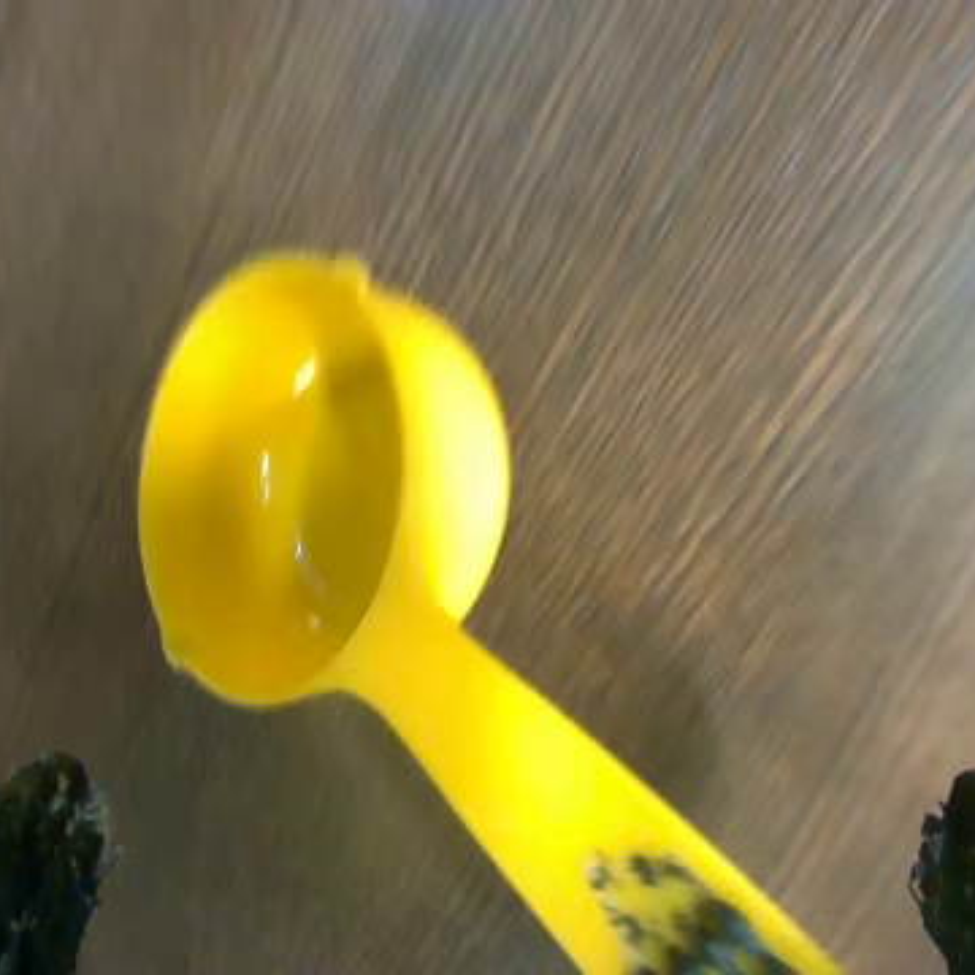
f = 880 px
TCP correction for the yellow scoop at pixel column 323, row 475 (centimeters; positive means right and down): [-3.7, -0.6]
